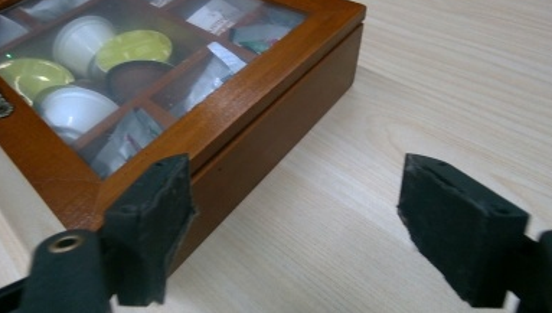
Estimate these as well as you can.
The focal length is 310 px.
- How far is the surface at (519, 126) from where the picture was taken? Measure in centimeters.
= 20.9
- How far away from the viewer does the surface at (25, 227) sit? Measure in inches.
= 7.5
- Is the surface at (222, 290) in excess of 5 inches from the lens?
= Yes
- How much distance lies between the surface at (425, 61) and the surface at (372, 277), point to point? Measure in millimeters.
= 179
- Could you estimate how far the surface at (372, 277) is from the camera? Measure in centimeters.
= 16.1
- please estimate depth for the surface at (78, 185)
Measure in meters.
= 0.130
